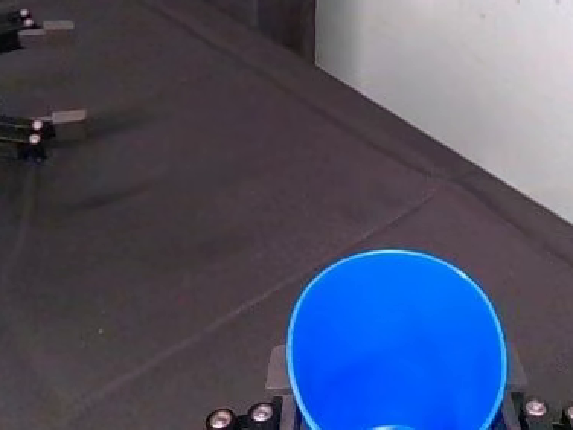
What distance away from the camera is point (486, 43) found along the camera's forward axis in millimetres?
735

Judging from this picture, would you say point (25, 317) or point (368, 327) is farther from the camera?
point (25, 317)

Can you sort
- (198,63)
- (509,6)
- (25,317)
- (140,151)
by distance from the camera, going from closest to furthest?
(25,317)
(140,151)
(198,63)
(509,6)

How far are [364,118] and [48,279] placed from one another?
11.38 inches

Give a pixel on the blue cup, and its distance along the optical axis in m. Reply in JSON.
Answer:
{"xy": [395, 359], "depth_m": 0.191}

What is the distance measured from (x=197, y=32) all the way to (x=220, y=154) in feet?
0.78

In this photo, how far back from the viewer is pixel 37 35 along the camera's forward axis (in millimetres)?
398

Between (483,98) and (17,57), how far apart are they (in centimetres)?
55.8

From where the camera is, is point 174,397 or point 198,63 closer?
point 174,397

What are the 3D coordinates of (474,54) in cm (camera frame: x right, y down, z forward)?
(24.8, -21.2, 76.0)

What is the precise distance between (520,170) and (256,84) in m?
0.39

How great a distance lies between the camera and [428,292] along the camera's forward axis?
6.90 inches

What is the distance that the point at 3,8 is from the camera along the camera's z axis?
2.444ft

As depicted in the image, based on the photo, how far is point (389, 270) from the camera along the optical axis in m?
0.18

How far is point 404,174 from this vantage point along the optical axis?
18.65 inches

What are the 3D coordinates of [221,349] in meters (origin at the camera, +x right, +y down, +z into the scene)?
(-0.036, 0.078, 0.359)

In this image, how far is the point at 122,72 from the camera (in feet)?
2.01

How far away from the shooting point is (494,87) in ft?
2.47
